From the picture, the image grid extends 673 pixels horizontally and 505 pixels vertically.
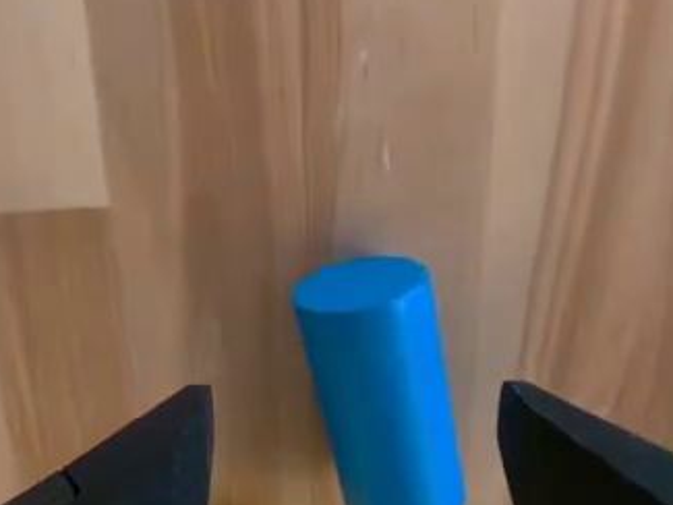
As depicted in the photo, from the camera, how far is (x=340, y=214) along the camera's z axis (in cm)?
15.9

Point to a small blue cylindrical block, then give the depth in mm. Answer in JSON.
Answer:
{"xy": [379, 398], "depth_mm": 142}

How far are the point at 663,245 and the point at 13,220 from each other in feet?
0.518

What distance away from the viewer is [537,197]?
0.544ft

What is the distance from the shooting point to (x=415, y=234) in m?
0.163

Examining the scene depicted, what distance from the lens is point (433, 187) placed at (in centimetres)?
16.1

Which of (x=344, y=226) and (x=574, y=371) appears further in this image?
(x=574, y=371)

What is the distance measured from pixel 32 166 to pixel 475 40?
101mm

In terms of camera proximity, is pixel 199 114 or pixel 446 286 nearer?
pixel 199 114

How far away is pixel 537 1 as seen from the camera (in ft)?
0.498

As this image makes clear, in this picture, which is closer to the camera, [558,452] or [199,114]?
[558,452]

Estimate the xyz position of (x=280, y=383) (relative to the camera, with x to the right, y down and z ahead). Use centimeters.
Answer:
(-1.4, 3.4, 17.0)

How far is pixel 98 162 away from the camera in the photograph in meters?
0.147

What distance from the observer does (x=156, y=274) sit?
6.15 inches

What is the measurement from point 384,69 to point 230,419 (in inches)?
3.68

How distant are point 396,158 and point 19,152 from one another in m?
0.084

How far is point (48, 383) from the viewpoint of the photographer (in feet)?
0.524

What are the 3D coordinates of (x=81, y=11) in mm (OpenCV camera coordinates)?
(-52, -49, 137)
